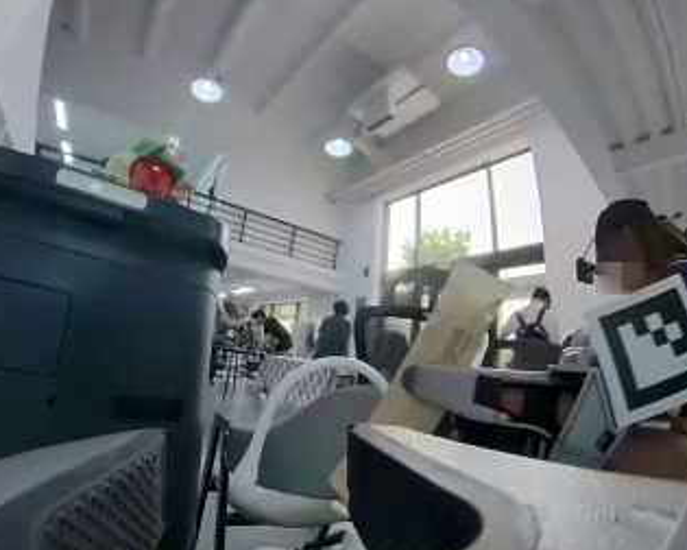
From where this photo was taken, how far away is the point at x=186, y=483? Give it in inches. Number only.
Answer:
18.5
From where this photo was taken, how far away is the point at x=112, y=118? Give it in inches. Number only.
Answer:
179.2
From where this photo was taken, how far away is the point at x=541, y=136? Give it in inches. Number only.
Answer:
187.1
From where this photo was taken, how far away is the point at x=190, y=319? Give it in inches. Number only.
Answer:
20.0
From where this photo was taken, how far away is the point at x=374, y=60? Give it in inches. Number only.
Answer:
195.2
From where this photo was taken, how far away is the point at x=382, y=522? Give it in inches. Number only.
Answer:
3.1
